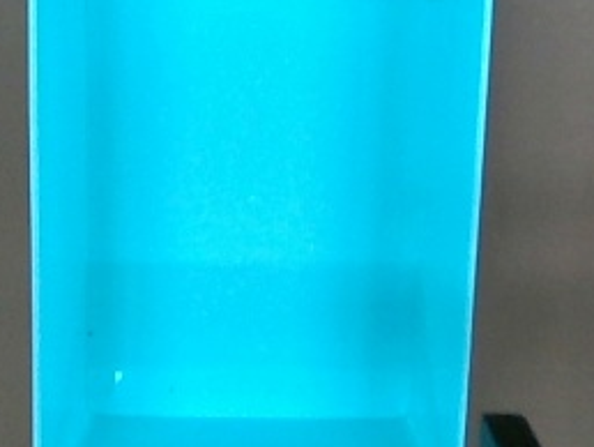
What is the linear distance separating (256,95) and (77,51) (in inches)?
4.45

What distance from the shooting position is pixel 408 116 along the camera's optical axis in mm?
563

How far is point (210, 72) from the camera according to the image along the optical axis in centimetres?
55.1

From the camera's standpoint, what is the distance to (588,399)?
2.021 ft

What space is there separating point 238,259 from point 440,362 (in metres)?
0.14

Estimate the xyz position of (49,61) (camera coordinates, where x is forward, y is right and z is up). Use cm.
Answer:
(47.2, -13.3, 8.8)

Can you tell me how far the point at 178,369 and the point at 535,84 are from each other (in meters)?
0.29

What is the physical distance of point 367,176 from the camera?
571 mm

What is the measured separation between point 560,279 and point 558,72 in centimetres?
13.6

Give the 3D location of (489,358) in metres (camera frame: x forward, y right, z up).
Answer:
(0.605, 0.127, -0.087)

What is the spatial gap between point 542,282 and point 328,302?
141 millimetres

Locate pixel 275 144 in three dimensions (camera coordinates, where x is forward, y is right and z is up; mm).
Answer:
(563, -14, 51)

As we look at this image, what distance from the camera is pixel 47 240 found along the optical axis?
0.49 metres

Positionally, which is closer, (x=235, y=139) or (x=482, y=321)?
(x=235, y=139)

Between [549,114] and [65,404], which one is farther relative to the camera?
[549,114]

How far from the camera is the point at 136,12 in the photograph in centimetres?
53.9

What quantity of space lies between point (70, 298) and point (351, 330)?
181mm

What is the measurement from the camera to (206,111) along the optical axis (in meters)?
0.56

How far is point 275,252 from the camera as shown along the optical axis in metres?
0.58

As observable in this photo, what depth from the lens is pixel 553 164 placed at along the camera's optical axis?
0.58 meters
